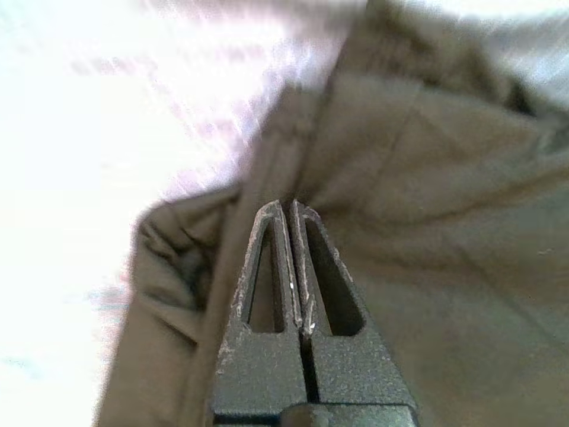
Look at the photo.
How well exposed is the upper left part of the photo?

Overexposed and washed out.

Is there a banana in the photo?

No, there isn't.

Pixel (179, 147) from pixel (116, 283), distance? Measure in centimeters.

~6.3 cm

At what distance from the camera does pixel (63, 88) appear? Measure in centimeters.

~15.4 cm

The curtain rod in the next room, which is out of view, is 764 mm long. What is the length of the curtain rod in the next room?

The curtain rod is 764 mm long.

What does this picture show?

A dark gripper with two pointed, hollow fingers is held over a crumpled brownish cloth item lying on a pale, patterned surface.

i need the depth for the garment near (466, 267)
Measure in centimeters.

~14.3 cm

